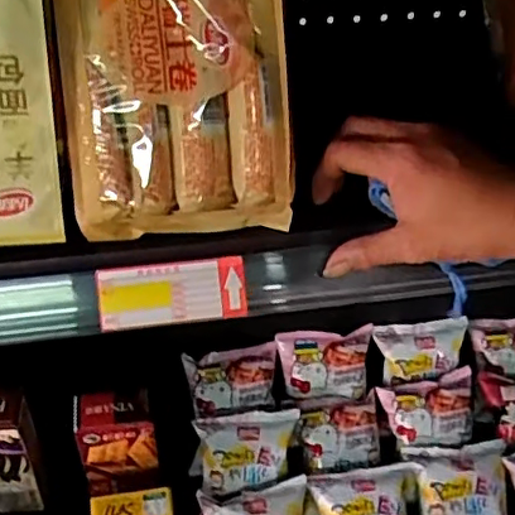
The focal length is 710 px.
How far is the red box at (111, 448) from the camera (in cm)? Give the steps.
Edge pixels: (112, 392), (112, 493)
True size: about 12.9 cm
Apparent size = 493 - 392 = 101 px
Depth = focal length * true size / apparent size = 710 * 12.9 / 101 = 90.7 cm
